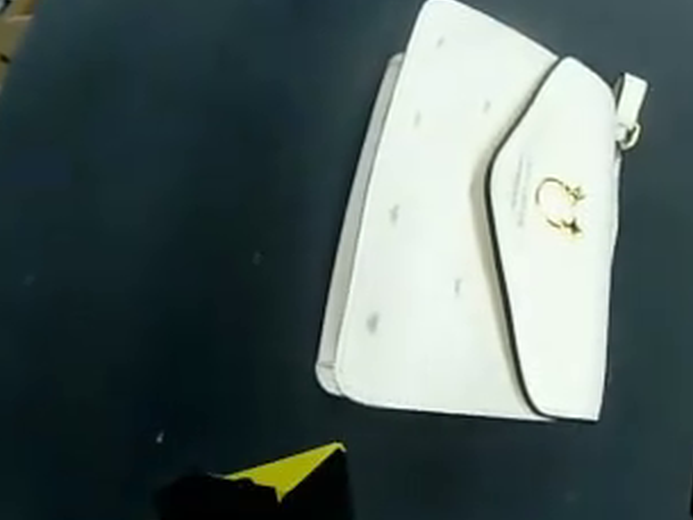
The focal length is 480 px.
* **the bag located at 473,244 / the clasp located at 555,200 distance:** 4.8cm.
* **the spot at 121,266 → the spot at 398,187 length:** 14.7cm.
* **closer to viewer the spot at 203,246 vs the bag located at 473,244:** The bag located at 473,244.
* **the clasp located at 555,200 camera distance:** 20.4cm.
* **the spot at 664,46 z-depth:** 33.3cm.
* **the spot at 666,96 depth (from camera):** 31.6cm.
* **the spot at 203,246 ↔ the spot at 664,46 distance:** 40.6cm.
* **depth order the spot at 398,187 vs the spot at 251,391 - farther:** The spot at 251,391.
